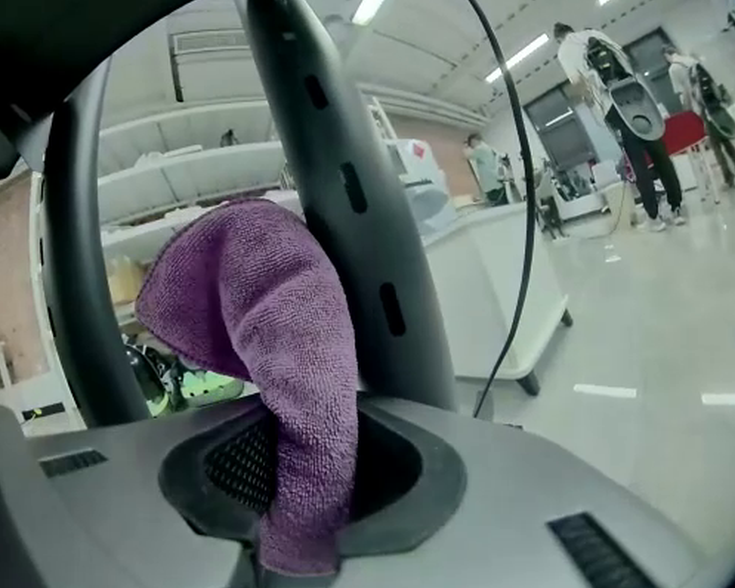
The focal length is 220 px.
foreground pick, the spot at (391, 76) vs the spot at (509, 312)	The spot at (509, 312).
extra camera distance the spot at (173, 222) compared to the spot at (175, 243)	864 mm.
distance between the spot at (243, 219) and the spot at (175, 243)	33 mm.
